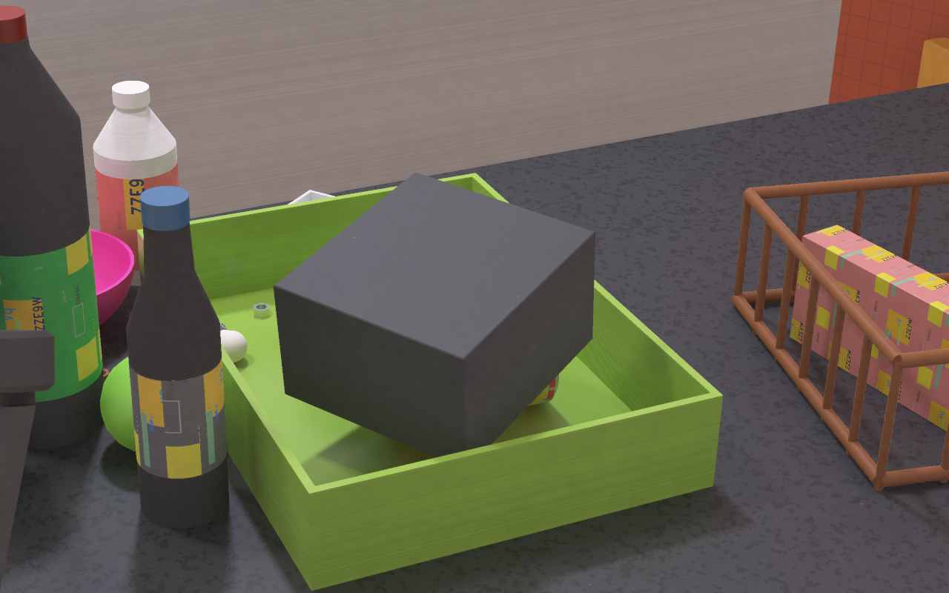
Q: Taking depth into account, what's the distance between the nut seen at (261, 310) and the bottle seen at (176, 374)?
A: 0.3 m.
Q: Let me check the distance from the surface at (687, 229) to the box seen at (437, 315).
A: 0.5 m.
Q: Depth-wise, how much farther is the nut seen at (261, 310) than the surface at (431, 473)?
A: 0.3 m.
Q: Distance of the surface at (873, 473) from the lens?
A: 1.2 m.
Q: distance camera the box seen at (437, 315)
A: 1.1 m.
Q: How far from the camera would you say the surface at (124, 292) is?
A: 1.4 m.
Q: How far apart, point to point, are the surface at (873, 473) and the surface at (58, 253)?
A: 0.6 m.
